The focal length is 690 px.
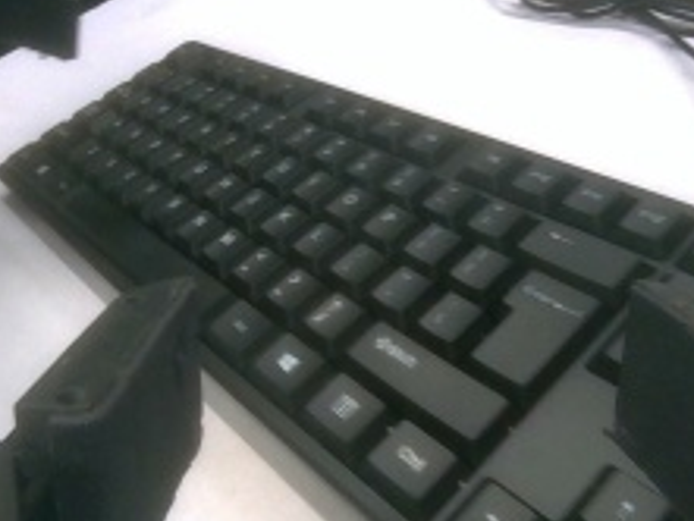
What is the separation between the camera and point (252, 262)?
224 millimetres

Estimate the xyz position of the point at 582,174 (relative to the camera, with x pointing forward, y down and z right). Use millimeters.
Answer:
(215, -27, 74)

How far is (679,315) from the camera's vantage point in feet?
0.281

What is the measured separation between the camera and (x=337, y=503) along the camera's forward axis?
176 mm

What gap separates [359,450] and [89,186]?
0.188m

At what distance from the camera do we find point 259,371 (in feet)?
0.627

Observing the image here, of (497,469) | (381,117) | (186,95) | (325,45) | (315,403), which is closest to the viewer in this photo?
(497,469)

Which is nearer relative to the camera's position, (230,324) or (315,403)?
(315,403)

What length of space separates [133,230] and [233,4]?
0.829 feet

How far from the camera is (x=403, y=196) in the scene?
0.229m

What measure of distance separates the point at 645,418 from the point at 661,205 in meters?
0.121

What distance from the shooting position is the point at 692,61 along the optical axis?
283 mm

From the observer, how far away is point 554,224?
20.1 cm

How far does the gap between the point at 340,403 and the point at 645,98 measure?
0.185m

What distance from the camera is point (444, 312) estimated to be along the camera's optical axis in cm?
18.8

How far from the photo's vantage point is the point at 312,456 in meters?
0.171

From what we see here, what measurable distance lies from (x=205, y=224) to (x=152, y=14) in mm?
300

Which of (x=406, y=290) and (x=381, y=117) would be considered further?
(x=381, y=117)

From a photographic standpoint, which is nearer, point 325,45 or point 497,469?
point 497,469

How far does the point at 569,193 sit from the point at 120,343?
16.4 centimetres

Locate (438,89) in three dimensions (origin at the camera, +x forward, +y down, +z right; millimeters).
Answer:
(318, -79, 42)

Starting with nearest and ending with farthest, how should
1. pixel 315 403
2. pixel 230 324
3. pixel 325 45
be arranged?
pixel 315 403 < pixel 230 324 < pixel 325 45

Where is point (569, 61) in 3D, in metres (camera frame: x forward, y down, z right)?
(0.307, -0.089, 0.100)
